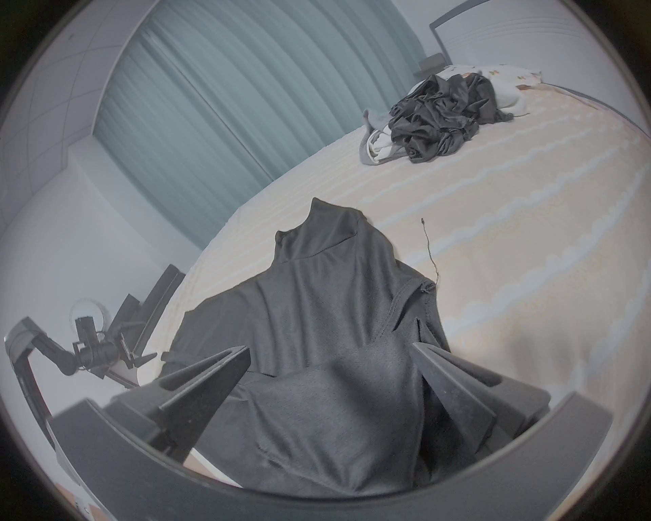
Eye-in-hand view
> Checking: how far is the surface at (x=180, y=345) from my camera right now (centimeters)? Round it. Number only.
35
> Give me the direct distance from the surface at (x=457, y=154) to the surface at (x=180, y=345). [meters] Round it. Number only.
0.74
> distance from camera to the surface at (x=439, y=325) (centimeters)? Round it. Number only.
11
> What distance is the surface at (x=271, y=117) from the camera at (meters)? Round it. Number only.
1.18
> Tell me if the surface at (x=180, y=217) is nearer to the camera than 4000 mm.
Yes.
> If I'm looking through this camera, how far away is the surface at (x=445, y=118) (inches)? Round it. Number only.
10
